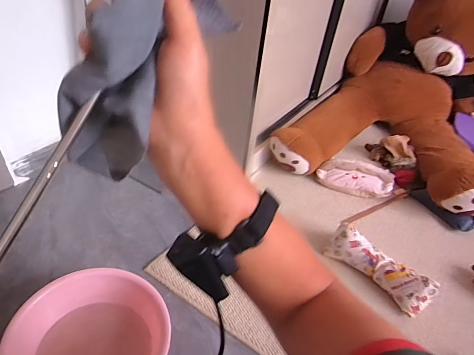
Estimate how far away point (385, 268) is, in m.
0.956
